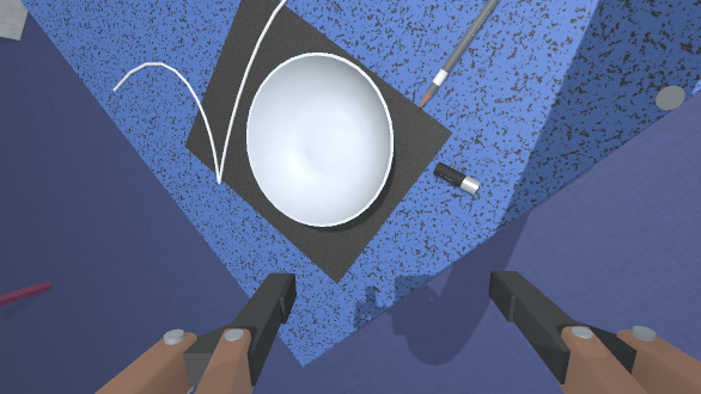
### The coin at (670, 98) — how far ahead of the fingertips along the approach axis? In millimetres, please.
209 millimetres.

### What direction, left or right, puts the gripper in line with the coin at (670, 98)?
Right.

